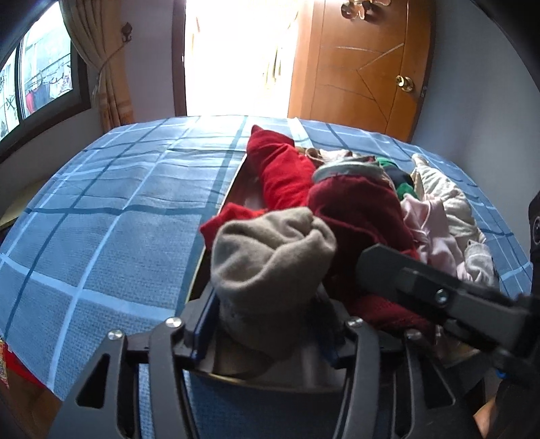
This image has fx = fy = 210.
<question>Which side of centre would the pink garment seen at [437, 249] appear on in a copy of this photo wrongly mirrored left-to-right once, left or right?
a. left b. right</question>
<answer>a.</answer>
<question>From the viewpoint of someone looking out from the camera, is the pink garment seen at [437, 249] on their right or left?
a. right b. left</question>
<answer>a.</answer>
